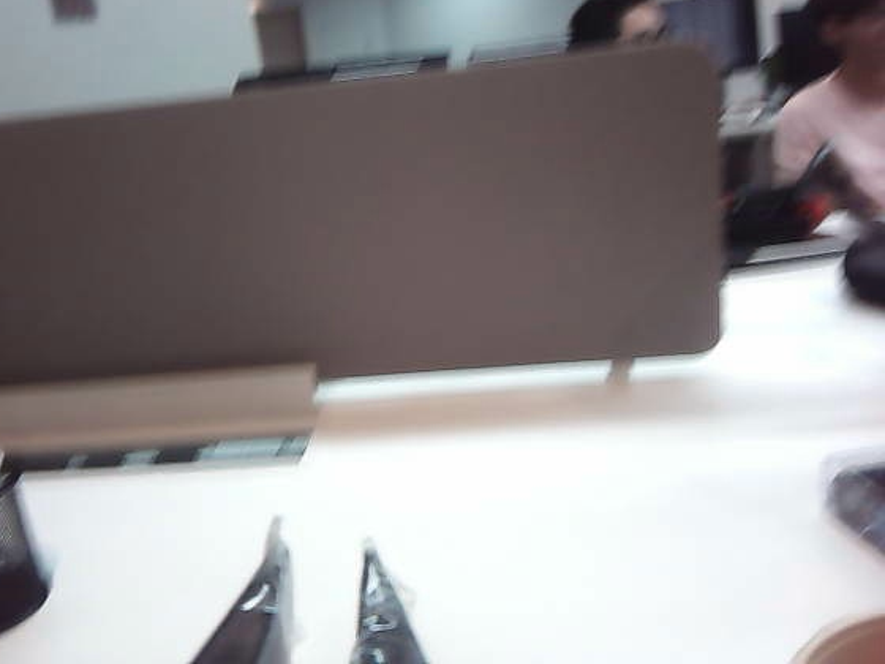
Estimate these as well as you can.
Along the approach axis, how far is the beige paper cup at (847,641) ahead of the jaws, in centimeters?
14.1 cm forward.
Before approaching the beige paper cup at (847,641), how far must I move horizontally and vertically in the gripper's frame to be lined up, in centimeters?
The gripper should go 22.2 cm right and 23.8 cm down.
